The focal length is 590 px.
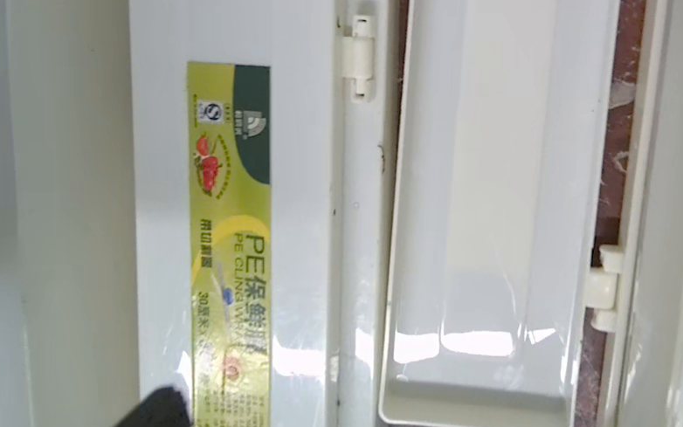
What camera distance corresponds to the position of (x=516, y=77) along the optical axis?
0.684ft

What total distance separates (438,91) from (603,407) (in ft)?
0.421

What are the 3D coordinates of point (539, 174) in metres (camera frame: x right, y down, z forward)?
(0.076, -0.014, 0.218)

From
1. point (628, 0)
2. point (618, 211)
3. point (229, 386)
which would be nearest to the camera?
point (628, 0)

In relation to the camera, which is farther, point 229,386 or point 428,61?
point 229,386

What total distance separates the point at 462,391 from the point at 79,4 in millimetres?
196

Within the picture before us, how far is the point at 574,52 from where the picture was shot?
201 mm

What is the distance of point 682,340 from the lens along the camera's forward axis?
13.6cm

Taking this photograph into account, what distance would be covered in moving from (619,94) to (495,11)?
0.055 metres

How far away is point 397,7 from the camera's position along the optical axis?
0.688ft

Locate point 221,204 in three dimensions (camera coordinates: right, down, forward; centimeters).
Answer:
(-4.1, -0.5, 22.7)

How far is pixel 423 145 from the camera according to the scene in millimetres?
225

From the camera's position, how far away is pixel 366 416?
24.7 centimetres

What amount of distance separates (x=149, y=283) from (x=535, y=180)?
14.8 cm

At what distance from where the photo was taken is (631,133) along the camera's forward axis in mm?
204

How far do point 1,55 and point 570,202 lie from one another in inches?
7.87

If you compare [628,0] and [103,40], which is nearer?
[628,0]

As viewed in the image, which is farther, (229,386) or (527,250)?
(229,386)

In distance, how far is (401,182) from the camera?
229mm

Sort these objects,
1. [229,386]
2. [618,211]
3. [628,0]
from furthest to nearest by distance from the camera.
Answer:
[229,386], [618,211], [628,0]

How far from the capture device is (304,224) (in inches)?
8.65

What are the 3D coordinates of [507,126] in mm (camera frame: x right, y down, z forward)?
(63, -31, 215)

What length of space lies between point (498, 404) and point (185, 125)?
0.157 m
